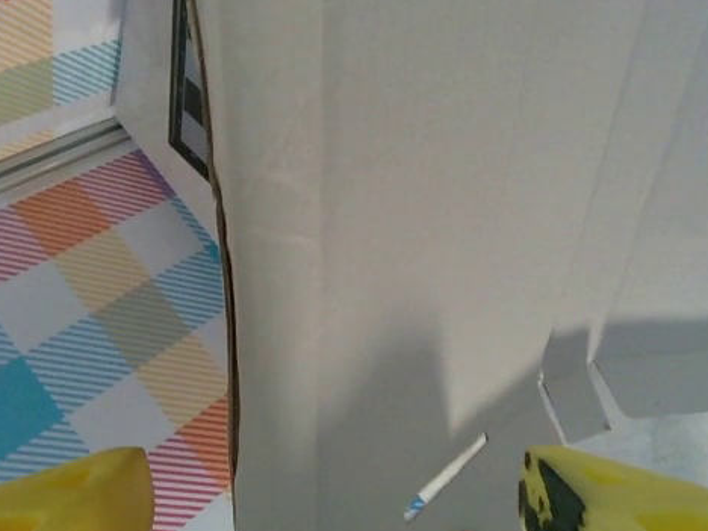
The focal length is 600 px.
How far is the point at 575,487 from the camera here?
77 millimetres

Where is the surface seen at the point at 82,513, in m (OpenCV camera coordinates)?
(-0.033, 0.030, 0.070)

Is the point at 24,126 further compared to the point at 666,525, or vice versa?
the point at 24,126

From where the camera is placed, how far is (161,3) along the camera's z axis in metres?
0.573

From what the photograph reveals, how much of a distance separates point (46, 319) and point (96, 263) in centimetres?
9.1

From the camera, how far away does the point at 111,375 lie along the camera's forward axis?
2.242 feet

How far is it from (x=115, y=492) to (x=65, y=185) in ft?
2.536

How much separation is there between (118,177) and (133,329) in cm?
21.7

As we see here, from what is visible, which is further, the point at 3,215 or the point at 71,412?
the point at 3,215

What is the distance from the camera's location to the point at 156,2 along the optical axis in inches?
22.75

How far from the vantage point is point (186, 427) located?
0.695 meters

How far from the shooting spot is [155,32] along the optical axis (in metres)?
0.607

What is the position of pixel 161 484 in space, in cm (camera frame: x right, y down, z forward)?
(-21.6, 24.5, 65.7)

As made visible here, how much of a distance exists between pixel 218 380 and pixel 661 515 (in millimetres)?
702

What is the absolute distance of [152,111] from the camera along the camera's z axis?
69.2 cm

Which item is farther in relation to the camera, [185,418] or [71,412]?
[185,418]

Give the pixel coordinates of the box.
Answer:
[422, 192]

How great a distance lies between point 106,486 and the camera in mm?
77
